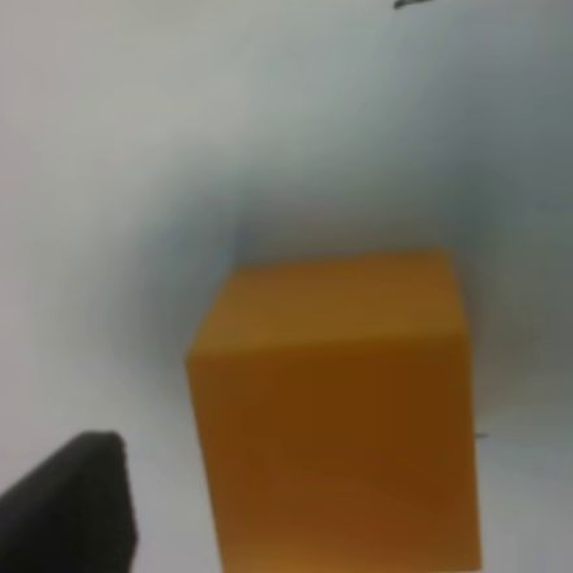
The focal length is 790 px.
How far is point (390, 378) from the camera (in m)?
0.118
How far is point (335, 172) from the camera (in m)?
0.152
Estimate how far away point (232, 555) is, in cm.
12.2
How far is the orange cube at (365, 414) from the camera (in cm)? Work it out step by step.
Real size: about 4.1 cm
Opposite edges: (198, 423), (472, 409)
Apparent size = sqrt((472 - 198)^2 + (423 - 409)^2) = 274 px
Depth = focal length * real size / apparent size = 790 * 4.1 / 274 = 11.8 cm
